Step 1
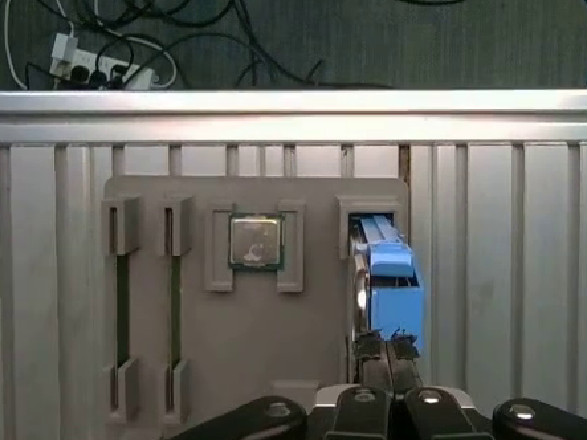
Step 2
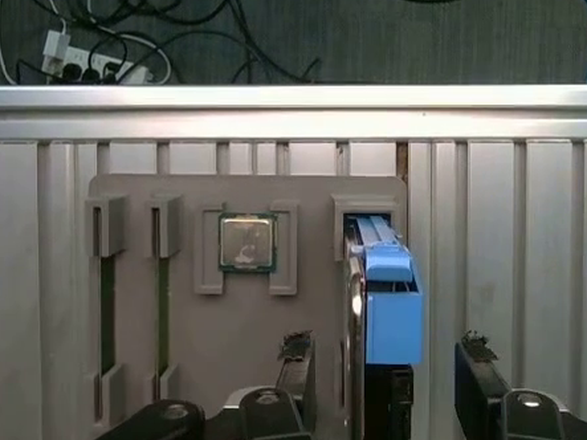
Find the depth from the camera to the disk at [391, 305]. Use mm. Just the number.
191
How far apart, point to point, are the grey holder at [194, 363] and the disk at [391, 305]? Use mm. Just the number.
209
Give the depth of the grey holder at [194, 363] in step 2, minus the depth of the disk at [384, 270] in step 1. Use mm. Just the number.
141
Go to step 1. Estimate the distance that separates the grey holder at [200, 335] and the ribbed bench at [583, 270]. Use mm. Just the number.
270
